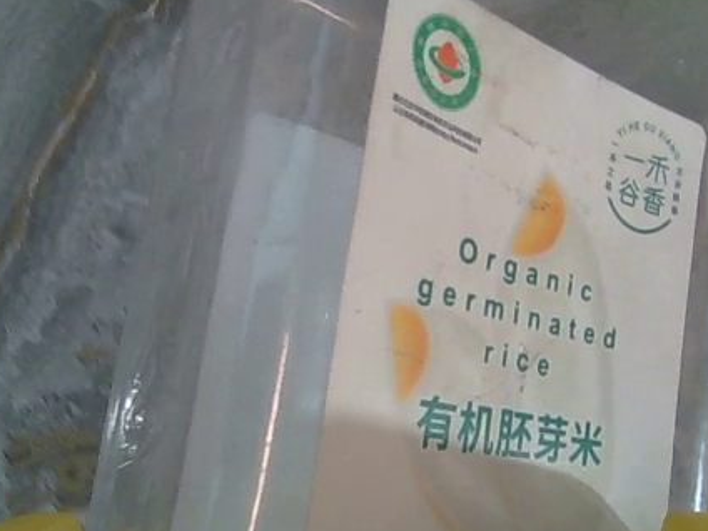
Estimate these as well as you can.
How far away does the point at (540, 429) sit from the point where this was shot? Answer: 94 mm.
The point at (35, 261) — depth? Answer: 154 mm.
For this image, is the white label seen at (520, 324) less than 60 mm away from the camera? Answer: No.
